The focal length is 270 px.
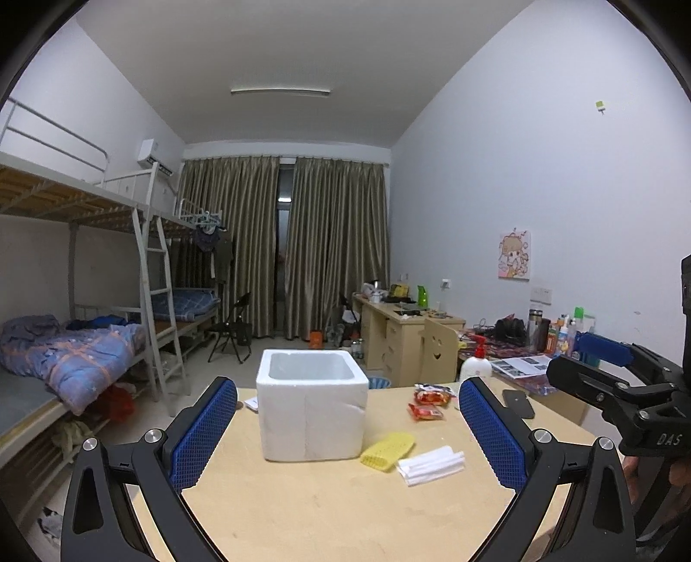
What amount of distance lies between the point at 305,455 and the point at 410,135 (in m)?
3.722

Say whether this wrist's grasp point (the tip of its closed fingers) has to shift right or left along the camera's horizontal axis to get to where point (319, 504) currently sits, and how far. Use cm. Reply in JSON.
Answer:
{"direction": "left", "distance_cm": 4.1}

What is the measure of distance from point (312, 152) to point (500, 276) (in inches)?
130.67

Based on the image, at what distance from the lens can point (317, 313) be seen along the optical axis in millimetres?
3818

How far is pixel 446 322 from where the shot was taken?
1.952 metres

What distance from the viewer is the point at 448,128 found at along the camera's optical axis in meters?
2.084

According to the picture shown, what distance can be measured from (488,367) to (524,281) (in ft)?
3.634

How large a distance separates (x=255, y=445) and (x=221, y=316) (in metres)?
3.548

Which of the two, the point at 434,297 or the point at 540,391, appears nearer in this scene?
the point at 540,391

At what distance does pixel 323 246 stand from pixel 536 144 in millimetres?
3053

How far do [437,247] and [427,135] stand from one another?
4.522 feet

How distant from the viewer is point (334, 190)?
3.707 meters

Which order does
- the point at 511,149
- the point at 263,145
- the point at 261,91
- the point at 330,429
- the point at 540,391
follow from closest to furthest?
the point at 330,429 < the point at 540,391 < the point at 511,149 < the point at 261,91 < the point at 263,145

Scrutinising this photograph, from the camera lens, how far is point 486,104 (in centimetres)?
145.1

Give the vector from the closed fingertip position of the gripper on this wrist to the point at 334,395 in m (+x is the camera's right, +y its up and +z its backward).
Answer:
(-0.020, -0.112, -0.267)

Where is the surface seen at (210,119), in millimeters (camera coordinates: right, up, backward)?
(-1881, 2488, -2655)

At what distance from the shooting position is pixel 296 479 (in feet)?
1.170

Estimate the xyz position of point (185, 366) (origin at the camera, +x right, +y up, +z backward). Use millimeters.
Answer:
(-1721, -699, -2385)

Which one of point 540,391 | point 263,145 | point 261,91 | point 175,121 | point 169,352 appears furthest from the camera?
point 263,145

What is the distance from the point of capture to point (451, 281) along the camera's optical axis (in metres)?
2.207

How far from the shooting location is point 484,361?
571 mm

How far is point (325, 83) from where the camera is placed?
2.187 metres

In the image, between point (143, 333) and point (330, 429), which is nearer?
point (330, 429)

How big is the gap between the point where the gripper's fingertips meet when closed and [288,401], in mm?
292

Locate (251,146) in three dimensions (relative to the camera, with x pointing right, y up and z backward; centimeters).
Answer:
(-149.2, 238.7, -343.7)

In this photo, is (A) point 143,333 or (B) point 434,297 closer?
(A) point 143,333

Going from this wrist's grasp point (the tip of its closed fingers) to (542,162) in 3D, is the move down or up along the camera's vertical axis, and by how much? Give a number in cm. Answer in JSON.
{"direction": "up", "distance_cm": 84.0}
